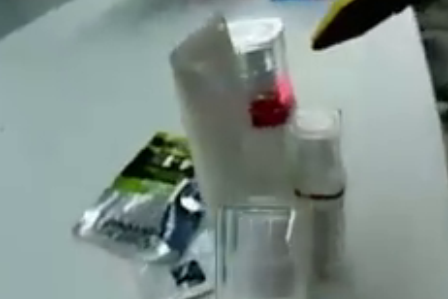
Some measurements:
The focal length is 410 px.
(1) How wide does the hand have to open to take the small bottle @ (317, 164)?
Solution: Approximately 2.6 centimeters
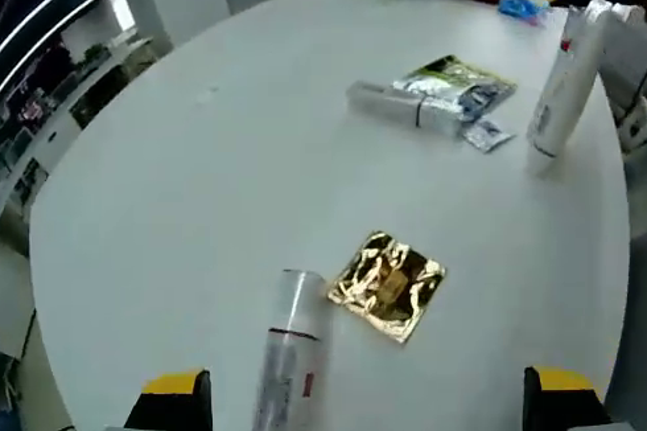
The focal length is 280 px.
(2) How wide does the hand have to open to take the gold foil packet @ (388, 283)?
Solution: Approximately 6.2 centimeters
